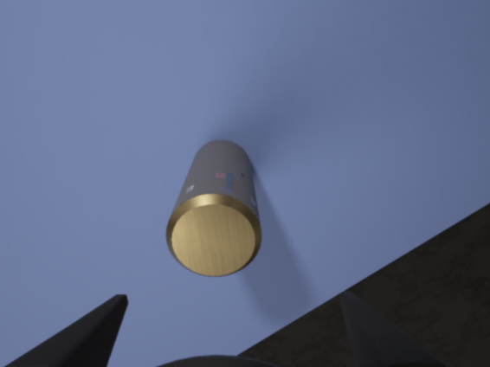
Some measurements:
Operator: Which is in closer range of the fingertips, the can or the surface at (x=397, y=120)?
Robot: can
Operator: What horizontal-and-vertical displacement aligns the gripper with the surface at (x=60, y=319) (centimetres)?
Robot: left 20.9, down 17.8
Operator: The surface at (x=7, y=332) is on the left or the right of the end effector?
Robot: left
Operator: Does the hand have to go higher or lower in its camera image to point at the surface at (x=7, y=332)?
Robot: down
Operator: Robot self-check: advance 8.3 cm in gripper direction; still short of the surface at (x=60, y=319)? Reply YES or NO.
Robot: YES
